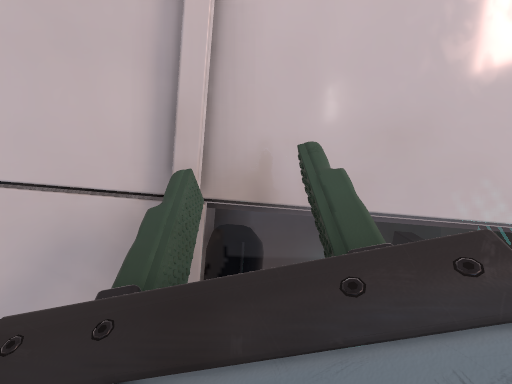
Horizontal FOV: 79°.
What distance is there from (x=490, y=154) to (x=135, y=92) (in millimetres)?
279

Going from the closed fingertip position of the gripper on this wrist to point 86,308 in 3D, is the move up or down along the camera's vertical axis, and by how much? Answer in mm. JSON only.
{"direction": "down", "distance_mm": 35}

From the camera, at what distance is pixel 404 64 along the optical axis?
235 mm

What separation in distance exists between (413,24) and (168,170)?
213 mm

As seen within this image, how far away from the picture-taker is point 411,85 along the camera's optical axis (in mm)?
237

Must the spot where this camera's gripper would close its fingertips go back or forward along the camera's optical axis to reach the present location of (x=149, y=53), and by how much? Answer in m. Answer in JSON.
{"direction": "forward", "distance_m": 0.067}

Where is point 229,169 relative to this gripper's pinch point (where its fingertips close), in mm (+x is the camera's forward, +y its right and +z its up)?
(82, -16, 8)

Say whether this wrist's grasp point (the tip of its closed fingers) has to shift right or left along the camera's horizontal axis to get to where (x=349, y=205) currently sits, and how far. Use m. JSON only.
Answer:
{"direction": "right", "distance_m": 0.033}

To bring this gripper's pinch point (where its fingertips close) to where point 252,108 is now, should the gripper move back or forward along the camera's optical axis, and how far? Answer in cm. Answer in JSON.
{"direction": "forward", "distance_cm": 7.8}

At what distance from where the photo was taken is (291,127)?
9.21 inches

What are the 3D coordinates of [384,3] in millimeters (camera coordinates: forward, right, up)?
(228, 95, 139)

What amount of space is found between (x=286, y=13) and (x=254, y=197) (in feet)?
0.445

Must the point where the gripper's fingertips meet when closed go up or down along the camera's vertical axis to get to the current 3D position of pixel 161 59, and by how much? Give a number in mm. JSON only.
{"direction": "up", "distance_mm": 85}

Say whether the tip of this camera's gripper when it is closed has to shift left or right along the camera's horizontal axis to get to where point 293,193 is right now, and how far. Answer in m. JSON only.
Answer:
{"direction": "right", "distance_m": 0.033}

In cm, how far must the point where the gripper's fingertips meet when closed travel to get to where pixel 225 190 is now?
8.6

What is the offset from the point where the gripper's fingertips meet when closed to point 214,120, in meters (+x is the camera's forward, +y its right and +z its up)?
(0.076, -0.027, 0.044)

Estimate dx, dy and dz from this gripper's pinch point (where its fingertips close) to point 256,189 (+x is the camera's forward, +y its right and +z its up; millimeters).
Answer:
(85, 4, -7)

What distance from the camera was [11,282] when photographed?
23.2 centimetres

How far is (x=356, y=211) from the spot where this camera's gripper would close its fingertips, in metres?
0.069

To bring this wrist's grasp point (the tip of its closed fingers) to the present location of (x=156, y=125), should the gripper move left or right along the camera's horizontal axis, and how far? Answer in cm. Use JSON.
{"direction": "left", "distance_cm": 6.9}
